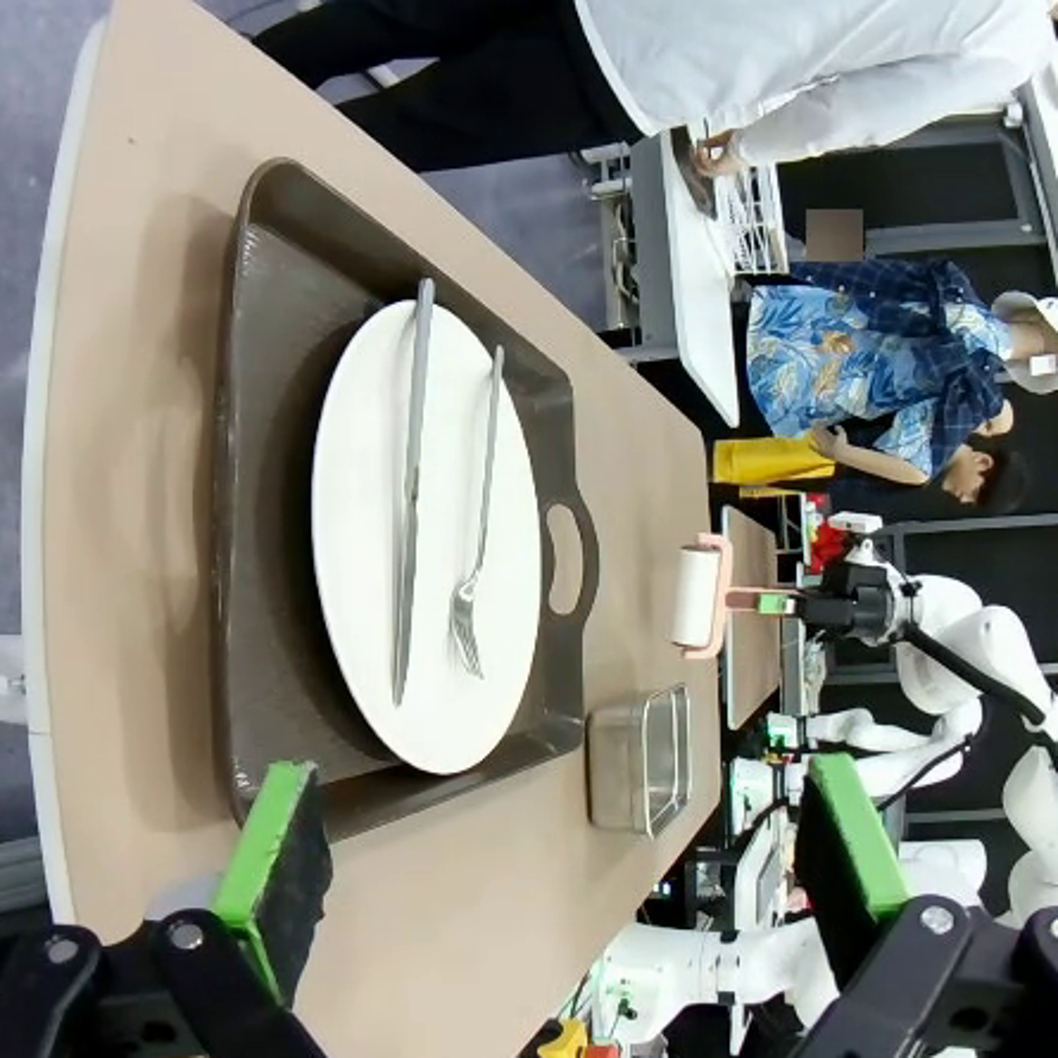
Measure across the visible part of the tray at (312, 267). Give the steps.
True size ~ 28.6 cm
Edges: (403, 817), (408, 246)
Size in the image = sqrt((408 - 403)**2 + (817 - 246)**2) = 571 px
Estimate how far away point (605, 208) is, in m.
3.832
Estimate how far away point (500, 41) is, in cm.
114.8
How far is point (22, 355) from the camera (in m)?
1.076
